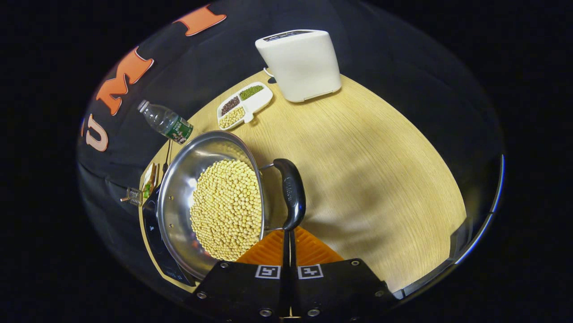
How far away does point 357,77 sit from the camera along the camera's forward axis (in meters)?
0.437

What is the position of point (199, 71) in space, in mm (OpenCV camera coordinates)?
(-347, -419, 368)

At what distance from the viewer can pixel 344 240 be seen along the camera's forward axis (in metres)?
0.141

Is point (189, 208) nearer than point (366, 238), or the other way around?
point (366, 238)

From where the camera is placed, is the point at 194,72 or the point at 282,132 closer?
the point at 282,132

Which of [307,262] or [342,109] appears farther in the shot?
[342,109]

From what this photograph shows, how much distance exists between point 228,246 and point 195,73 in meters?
0.648

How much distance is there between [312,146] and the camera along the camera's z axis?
212 millimetres

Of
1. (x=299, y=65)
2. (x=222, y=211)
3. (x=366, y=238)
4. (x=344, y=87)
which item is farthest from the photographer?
(x=344, y=87)

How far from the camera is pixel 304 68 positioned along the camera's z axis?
0.601ft

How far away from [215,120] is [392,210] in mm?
465

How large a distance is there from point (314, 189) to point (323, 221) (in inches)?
1.89

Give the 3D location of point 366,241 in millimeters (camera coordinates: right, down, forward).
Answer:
(95, 104, 131)

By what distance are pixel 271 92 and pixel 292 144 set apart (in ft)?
0.561

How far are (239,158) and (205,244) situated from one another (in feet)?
0.649

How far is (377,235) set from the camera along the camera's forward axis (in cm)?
12.8

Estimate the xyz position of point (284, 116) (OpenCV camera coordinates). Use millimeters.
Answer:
(-5, -104, 261)

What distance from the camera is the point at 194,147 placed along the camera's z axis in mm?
241

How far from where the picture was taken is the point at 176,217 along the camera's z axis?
22.7 cm

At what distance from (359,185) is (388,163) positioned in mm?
56

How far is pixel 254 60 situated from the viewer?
0.428 m

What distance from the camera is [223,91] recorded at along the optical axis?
49.9cm

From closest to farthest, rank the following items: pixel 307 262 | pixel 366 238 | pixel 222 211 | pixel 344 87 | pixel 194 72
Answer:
pixel 307 262 → pixel 366 238 → pixel 222 211 → pixel 344 87 → pixel 194 72
